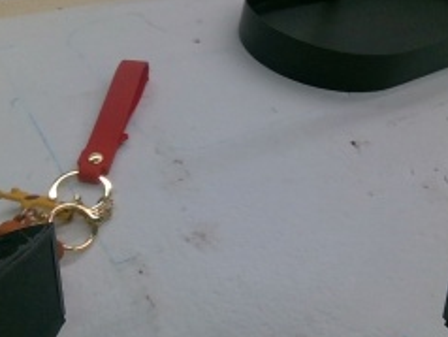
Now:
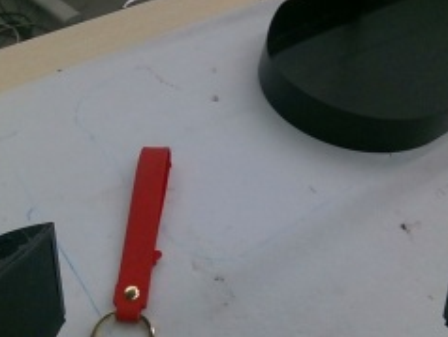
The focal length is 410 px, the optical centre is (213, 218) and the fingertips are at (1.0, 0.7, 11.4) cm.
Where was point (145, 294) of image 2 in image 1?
[108, 164]
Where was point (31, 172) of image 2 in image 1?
[20, 74]
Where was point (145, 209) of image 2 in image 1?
[117, 102]
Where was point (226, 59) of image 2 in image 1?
[212, 15]
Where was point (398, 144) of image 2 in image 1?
[357, 83]
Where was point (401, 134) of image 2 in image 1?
[359, 73]
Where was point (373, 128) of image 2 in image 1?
[333, 64]
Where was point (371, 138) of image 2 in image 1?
[334, 75]
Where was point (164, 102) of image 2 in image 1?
[150, 39]
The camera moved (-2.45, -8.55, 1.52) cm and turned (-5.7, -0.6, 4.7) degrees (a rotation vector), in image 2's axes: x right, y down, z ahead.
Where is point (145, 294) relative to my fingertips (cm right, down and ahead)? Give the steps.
Same point in image 1: (108, 164)
Lens distortion: small
Corrected for the turn = (108, 164) rotated by (5.7, 0.6, -4.7) degrees = (105, 131)
Parallax in y = 131 − 294 = -163 px
Pixels from centre = 131 − 218 = -87 px
Depth = (focal length × move down − pixels from centre × move ahead) / parallax = (410 × (-8.55) − (-87) × 1.52) / (-163) = (-3505.5 − (-132.24)) / (-163) = -3373.26 / (-163) = 20.7 cm
Right of the camera = (x − centre x) × depth / focal length = (145 − 213) × 20.7 / 410 = -3.4 cm
Down from the camera = (y − centre y) × depth / focal length = (294 − 218) × 20.7 / 410 = 3.8 cm
Offset = (right, down, depth) − fingertips = (-3.4, 3.8, 20.7) − (1.0, 0.7, 11.4) = (-4.4, 3.1, 9.3) cm
Between the fingers? no
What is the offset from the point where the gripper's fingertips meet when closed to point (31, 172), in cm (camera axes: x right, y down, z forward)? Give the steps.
Same point in image 1: (20, 74)
Lens distortion: small
Corrected for the turn = (20, 74) rotated by (5.7, 0.6, -4.7) degrees = (5, 44)
Parallax in y = 44 − 172 = -128 px
Pixels from centre = 44 − 218 = -174 px
Depth = (focal length × move down − pixels from centre × move ahead) / parallax = (410 × (-8.55) − (-174) × 1.52) / (-128) = (-3505.5 − (-264.48)) / (-128) = -3241.02 / (-128) = 25.3 cm
Right of the camera = (x − centre x) × depth / focal length = (31 − 213) × 25.3 / 410 = -11.2 cm
Down from the camera = (y − centre y) × depth / focal length = (172 − 218) × 25.3 / 410 = -2.8 cm
Offset = (right, down, depth) − fingertips = (-11.2, -2.8, 25.3) − (1.0, 0.7, 11.4) = (-12.2, -3.5, 13.9) cm
Between the fingers? no
